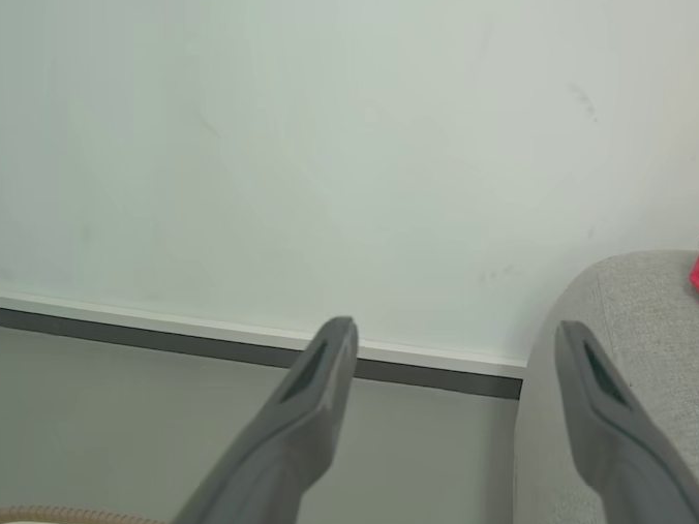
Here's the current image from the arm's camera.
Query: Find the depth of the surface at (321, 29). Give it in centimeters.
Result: 55
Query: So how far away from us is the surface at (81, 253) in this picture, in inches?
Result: 32
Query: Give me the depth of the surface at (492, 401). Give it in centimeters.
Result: 71
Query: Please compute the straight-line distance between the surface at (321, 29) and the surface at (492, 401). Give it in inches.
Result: 21
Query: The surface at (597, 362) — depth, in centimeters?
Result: 8
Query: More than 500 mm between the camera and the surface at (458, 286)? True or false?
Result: True.
